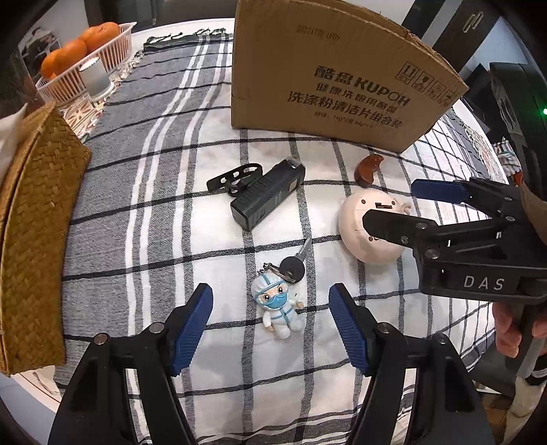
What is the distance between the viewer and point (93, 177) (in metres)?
0.17

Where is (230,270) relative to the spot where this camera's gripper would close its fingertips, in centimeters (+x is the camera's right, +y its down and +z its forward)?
(-3.2, -0.4, 3.4)

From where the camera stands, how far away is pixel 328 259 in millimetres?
180

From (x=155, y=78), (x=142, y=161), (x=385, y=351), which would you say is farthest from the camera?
(x=155, y=78)

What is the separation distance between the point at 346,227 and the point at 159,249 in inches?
6.18

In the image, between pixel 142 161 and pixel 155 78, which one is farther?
pixel 155 78

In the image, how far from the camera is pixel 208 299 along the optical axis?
110 millimetres

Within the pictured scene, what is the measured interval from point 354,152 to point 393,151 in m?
0.07

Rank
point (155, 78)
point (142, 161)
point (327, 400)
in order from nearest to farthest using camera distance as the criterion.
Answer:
point (327, 400) < point (142, 161) < point (155, 78)

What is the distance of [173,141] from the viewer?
192 mm

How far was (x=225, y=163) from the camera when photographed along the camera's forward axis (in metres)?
0.19

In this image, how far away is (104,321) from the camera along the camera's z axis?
0.13 metres

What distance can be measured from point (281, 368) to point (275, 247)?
0.338 ft

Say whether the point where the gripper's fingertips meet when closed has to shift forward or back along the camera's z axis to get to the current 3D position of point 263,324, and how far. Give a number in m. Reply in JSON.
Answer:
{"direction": "forward", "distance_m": 0.025}

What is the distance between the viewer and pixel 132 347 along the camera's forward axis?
61 millimetres

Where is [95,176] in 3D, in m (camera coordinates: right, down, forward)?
(-0.195, -0.063, 0.167)

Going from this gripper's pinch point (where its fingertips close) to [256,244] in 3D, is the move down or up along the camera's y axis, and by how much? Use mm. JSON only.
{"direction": "up", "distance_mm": 25}

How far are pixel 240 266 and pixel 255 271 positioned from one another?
13mm

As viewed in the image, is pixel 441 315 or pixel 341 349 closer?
pixel 341 349

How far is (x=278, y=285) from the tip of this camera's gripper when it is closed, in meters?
0.01

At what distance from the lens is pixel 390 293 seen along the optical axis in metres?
0.18

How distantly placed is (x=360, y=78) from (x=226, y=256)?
0.19 meters

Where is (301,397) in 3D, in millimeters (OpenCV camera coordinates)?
(26, 141, 139)

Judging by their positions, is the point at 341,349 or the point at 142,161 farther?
the point at 142,161

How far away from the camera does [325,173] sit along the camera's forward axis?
20.8cm

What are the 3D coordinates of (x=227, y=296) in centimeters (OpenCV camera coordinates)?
(-3.4, 5.0, 15.8)

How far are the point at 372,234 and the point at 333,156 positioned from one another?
4.90 inches
